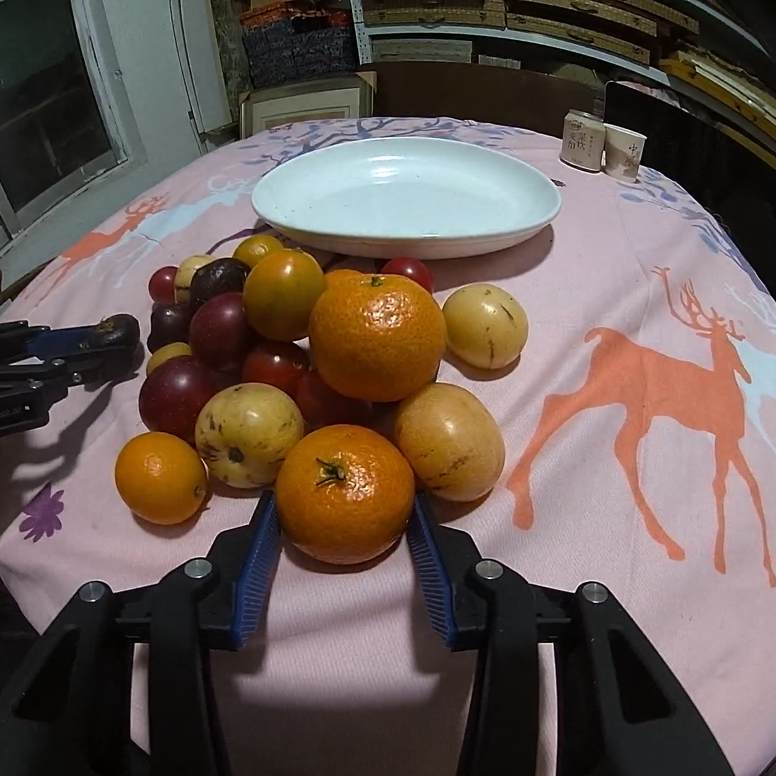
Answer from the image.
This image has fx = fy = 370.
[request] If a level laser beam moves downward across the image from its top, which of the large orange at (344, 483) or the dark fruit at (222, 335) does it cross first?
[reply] The dark fruit.
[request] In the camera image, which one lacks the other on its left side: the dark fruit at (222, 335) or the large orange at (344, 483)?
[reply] The dark fruit.
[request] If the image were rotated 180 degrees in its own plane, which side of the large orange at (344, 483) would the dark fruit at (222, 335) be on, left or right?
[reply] Right.
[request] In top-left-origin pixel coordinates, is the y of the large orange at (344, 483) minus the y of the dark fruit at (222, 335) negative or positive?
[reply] Positive.
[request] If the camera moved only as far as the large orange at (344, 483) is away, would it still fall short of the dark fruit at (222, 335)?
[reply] Yes.
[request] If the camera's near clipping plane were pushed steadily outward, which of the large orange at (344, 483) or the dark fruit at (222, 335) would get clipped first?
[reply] The large orange.
